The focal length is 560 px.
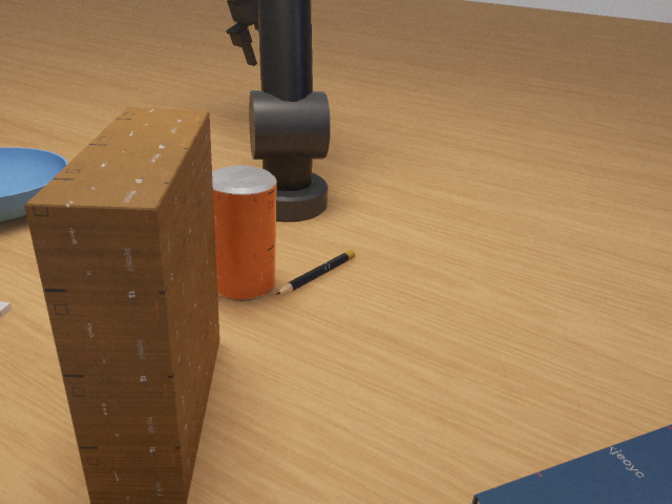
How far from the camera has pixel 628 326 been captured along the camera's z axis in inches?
22.37

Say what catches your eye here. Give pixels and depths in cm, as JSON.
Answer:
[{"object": "pencil", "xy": [317, 272], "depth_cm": 60.6}, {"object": "box", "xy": [133, 299], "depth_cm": 28.1}]

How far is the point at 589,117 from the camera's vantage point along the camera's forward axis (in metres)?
1.328

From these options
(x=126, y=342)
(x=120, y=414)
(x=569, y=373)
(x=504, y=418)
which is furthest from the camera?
(x=569, y=373)

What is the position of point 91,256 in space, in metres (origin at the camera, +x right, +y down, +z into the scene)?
(-0.116, 0.002, 0.268)

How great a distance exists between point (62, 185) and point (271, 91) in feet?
1.466

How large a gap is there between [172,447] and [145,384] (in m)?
0.050

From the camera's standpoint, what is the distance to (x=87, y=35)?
1.874 meters

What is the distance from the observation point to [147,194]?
0.271 metres

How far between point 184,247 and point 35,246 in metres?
0.082

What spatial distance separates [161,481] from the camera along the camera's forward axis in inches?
13.57

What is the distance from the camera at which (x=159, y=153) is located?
322 millimetres

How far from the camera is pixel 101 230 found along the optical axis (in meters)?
0.262

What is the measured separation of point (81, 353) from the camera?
0.967ft

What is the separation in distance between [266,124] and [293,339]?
28.5cm

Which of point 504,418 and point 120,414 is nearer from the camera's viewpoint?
point 120,414

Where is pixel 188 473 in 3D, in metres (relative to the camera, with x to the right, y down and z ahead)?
(-0.095, 0.142, 0.363)

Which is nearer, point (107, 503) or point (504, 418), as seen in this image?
point (107, 503)
